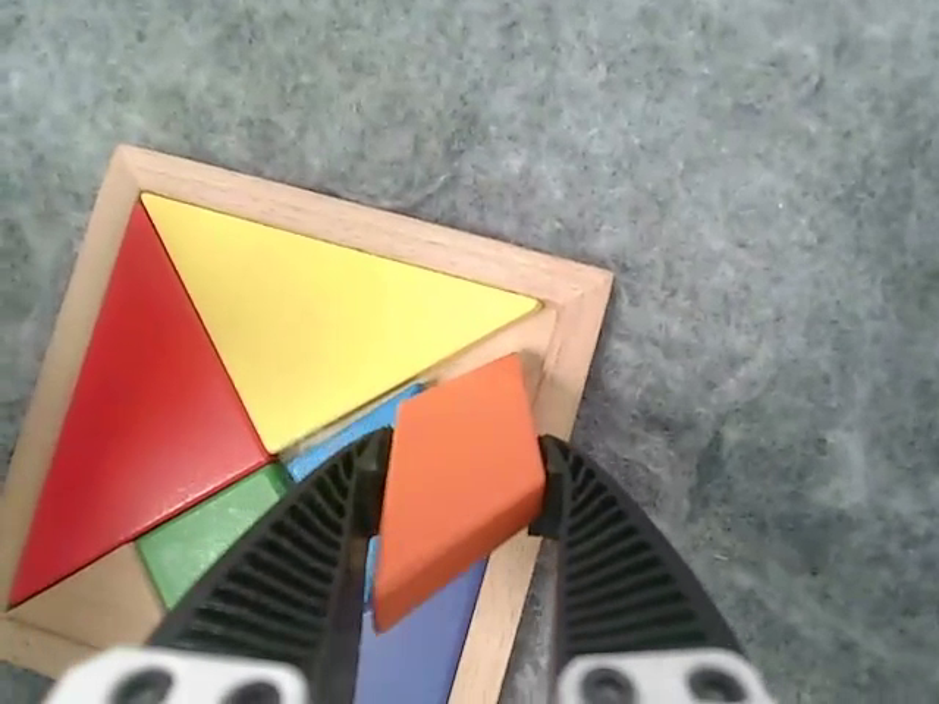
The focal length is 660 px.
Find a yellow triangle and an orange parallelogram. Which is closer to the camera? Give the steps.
Yellow triangle: pixel (316, 310), depth ≈ 14.9 cm
Orange parallelogram: pixel (457, 478), depth ≈ 11.1 cm
Comparison: 11.1 < 14.9
Closer: orange parallelogram
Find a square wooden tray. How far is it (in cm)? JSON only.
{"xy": [575, 294], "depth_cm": 14.5}
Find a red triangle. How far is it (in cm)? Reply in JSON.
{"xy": [132, 412], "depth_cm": 15.2}
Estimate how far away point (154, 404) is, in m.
0.151
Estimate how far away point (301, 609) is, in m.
0.085
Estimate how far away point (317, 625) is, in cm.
8.3
